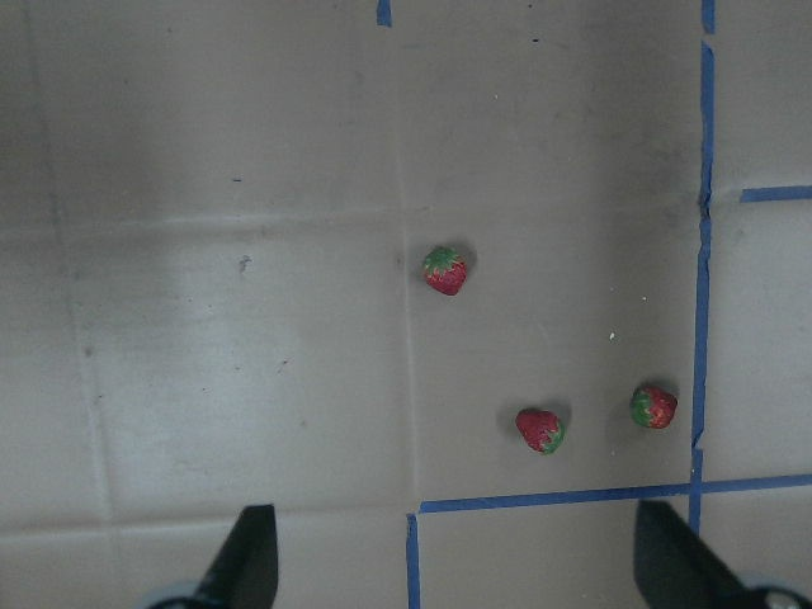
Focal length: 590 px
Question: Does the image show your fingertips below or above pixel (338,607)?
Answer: above

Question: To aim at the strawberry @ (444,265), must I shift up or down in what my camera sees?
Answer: up

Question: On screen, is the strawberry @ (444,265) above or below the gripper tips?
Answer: above

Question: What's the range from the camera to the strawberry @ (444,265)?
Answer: 0.429 metres

